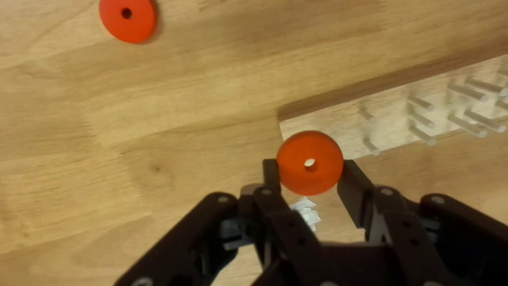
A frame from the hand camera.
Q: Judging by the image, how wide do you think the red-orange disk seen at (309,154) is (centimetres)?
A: ~3 cm.
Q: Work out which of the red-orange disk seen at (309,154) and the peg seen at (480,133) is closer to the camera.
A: The red-orange disk.
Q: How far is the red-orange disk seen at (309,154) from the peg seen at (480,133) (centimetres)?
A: ~19 cm.
